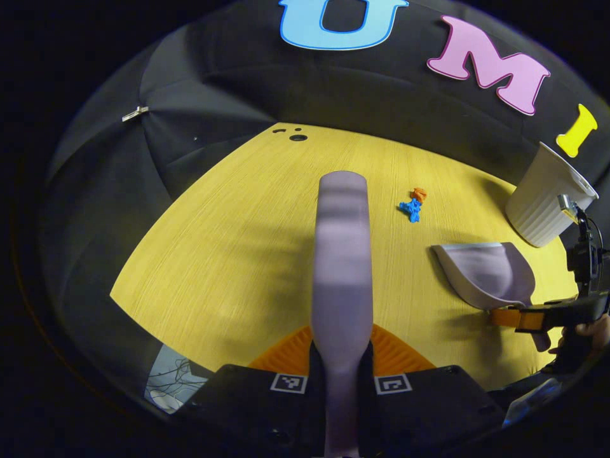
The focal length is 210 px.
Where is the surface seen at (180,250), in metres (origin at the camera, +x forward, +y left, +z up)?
(0.283, 0.204, -0.037)

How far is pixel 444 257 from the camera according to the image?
259 millimetres

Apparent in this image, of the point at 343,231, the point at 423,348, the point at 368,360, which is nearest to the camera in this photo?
the point at 368,360

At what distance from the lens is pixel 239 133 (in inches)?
25.56

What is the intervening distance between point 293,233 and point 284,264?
0.062 metres

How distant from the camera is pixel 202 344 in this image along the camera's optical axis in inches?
7.53

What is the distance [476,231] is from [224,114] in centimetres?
82.5

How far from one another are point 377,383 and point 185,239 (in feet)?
1.108

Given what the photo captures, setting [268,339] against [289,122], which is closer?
[268,339]

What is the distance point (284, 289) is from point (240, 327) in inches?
3.18

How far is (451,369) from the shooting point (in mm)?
53

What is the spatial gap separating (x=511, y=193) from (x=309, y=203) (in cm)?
73.8

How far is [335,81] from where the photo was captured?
429mm

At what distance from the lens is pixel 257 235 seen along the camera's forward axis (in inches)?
12.28

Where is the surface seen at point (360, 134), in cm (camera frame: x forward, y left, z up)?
(58.9, -17.1, 35.8)

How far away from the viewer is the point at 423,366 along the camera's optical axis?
67 millimetres

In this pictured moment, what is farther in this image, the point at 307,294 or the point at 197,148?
the point at 197,148

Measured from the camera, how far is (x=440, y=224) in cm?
33.2

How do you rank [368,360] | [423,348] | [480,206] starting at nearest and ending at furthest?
[368,360]
[423,348]
[480,206]

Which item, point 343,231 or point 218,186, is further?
point 218,186

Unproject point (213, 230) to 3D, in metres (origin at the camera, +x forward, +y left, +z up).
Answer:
(0.315, 0.154, -0.002)

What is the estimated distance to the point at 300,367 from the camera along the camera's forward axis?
3.24 inches

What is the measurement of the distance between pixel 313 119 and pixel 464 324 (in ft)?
2.373
